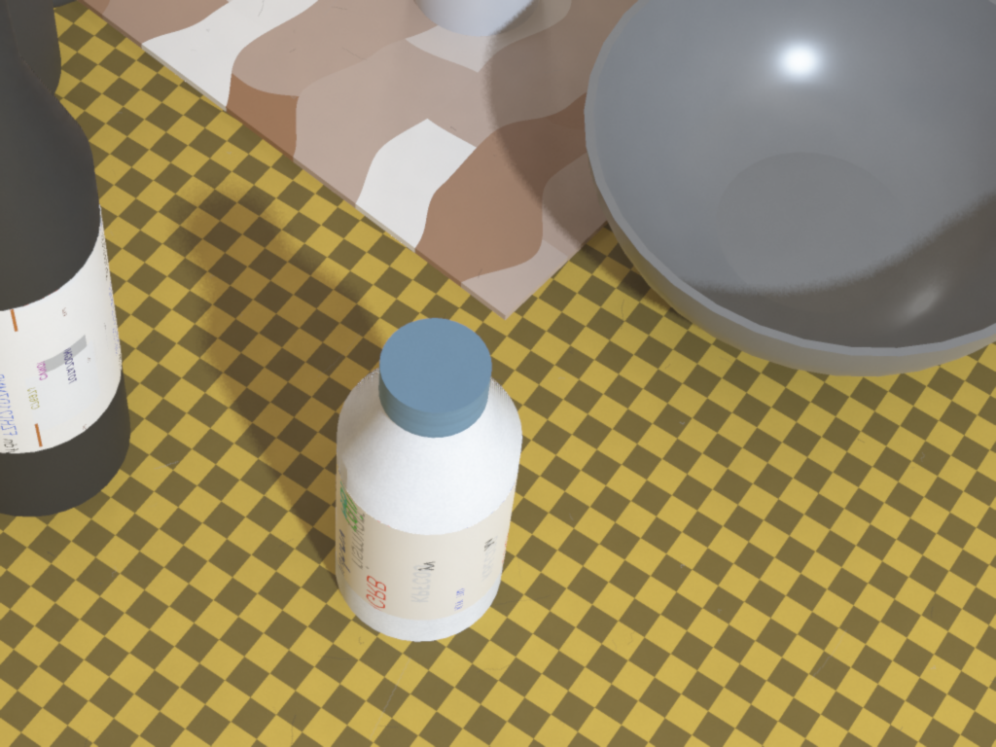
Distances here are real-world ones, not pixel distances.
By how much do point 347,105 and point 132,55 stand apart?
3.17 inches

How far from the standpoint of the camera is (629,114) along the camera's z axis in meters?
0.74

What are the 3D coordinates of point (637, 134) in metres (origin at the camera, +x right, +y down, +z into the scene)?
(0.048, -0.082, 0.746)

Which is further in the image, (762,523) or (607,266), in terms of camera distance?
(607,266)

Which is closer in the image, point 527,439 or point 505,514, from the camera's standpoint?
point 505,514

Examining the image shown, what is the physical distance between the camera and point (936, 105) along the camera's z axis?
767mm

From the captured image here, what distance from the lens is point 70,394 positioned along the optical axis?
0.63 metres

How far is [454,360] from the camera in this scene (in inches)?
22.96

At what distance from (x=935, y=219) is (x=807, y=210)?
0.146ft

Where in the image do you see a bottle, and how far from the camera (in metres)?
[425, 483], 0.594 metres

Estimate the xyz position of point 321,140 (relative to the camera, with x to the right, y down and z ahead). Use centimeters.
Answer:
(-6.2, -8.2, 76.4)

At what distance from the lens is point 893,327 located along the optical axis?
0.73m

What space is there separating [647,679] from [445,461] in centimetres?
11.8

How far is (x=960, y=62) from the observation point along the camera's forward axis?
761 mm

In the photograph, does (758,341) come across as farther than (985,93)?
No

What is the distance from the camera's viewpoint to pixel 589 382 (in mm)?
721

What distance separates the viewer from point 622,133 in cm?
73.8
